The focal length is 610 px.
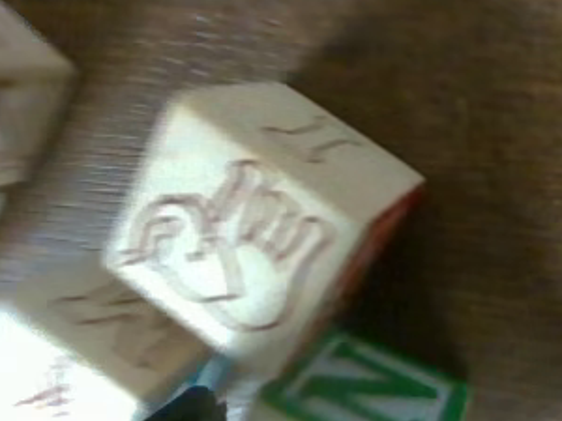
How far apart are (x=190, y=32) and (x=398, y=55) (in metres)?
0.04

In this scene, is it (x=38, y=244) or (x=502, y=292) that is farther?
(x=38, y=244)

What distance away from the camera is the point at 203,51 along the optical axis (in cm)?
11.3

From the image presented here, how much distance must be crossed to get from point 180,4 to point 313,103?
32mm

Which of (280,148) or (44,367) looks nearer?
(280,148)

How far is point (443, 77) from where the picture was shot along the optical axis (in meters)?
0.09

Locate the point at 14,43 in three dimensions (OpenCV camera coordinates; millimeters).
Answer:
(-47, -30, 120)

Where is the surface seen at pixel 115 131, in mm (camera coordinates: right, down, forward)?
(-31, -15, 127)

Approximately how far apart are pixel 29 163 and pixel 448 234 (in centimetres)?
8.6

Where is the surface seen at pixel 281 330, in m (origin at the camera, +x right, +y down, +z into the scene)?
(0.001, 0.016, 0.083)

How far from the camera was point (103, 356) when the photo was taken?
102 mm

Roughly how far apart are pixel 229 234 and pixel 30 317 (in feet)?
0.14

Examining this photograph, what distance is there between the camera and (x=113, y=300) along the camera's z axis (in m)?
0.11

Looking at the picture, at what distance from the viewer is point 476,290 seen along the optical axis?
0.10 meters

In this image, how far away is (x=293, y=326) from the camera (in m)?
0.08

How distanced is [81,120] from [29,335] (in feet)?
0.15

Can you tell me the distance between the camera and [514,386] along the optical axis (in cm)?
10.1

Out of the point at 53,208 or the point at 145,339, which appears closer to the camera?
the point at 145,339

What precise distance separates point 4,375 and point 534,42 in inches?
3.93

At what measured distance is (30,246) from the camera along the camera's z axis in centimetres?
14.4

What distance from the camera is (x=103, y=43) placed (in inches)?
4.82

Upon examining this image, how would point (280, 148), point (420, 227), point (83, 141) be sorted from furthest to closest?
point (83, 141) → point (420, 227) → point (280, 148)

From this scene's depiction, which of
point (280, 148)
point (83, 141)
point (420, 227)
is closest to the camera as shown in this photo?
point (280, 148)
